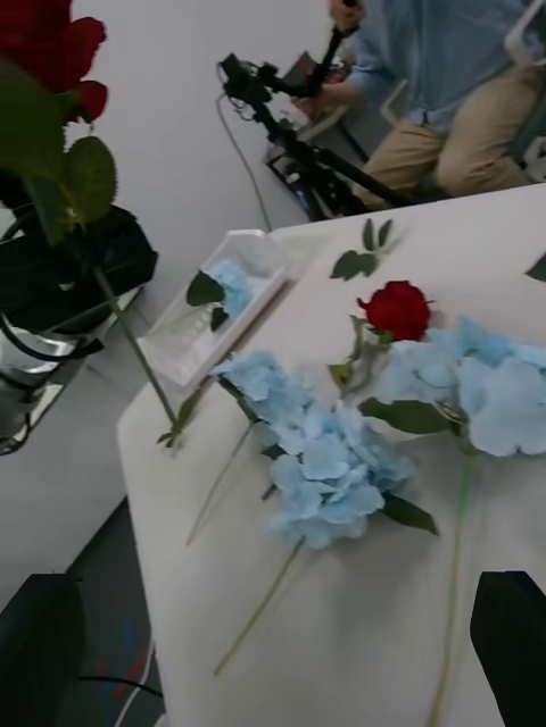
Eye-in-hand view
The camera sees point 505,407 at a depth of 0.280m.
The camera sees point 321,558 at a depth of 0.428m.
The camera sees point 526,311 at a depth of 0.428m.
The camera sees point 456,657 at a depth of 0.293m.
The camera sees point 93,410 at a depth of 2.558m.
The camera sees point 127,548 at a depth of 2.427m.
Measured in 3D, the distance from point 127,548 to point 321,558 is 2.307m.
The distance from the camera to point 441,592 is 0.326m.
